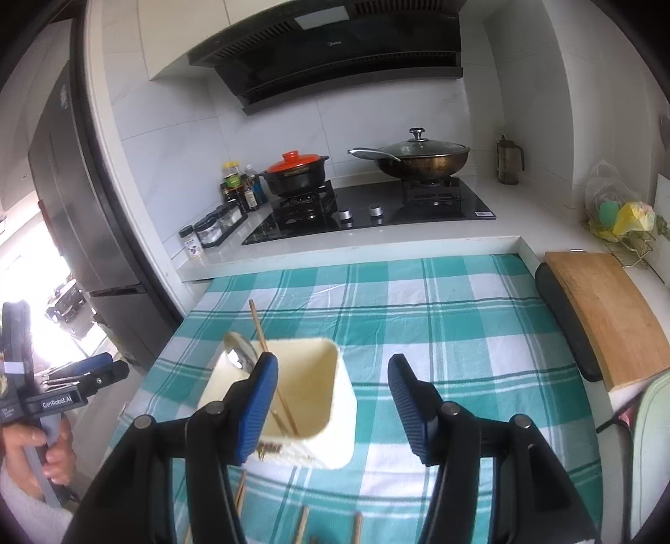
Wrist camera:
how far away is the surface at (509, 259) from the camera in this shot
About 504 mm.

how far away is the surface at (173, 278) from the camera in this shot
About 772 mm.

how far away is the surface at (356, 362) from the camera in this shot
About 411 mm.

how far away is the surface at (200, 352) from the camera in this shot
About 513 mm.

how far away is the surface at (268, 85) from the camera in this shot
About 738 mm.

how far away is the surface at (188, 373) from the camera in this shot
About 468 mm.

